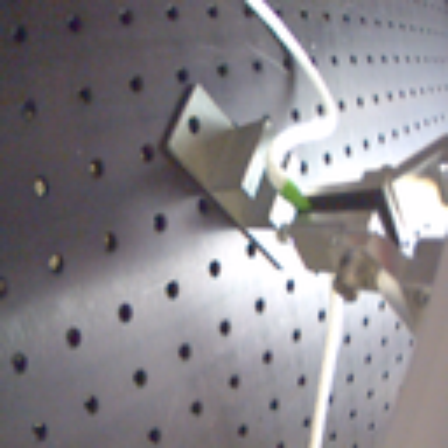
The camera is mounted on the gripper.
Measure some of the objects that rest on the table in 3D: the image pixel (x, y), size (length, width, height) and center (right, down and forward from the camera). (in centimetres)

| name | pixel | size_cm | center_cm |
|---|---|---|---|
| metal bracket | [225, 159] | [8.5, 3.0, 2.9] | [1.5, -1.5, 18.2] |

